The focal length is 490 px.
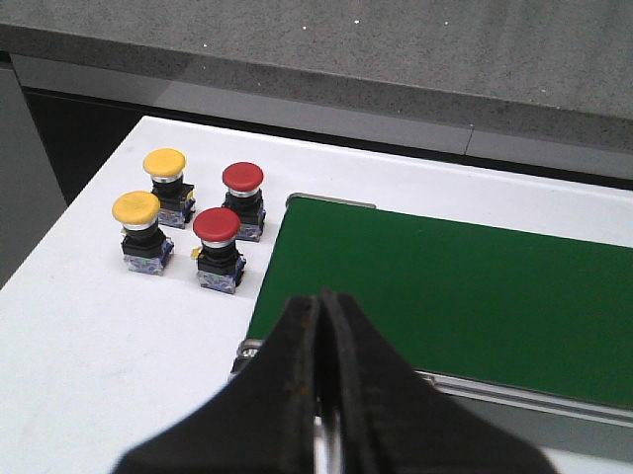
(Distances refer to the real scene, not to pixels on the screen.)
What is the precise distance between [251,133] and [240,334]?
0.970 feet

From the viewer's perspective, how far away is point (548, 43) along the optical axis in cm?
64.8

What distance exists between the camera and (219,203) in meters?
0.53

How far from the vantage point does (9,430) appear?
1.137 feet

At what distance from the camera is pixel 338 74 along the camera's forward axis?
55.3 cm

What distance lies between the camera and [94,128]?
0.68m

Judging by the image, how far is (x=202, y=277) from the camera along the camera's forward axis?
17.10 inches

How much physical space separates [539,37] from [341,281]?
49.8 cm

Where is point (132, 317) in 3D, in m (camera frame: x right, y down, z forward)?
(-0.158, 0.086, 0.417)

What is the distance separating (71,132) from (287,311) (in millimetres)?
700

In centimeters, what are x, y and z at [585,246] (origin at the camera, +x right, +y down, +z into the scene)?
(22.5, 2.5, 41.3)

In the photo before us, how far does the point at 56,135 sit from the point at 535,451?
0.78 m

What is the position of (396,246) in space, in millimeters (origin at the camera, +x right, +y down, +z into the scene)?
(65, 24, 402)

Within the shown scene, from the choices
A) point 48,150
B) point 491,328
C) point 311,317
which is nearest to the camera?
point 311,317

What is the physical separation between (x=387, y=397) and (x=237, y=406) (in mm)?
21

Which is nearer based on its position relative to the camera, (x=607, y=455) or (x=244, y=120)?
(x=607, y=455)

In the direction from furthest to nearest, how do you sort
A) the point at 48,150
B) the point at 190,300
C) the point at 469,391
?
1. the point at 48,150
2. the point at 190,300
3. the point at 469,391

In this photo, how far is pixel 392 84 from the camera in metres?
0.55

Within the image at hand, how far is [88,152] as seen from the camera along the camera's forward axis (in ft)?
2.35

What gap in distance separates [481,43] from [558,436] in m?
0.48

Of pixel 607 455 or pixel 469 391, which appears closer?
pixel 469 391

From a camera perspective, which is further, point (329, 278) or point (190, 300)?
point (190, 300)

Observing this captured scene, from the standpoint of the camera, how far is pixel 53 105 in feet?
2.19
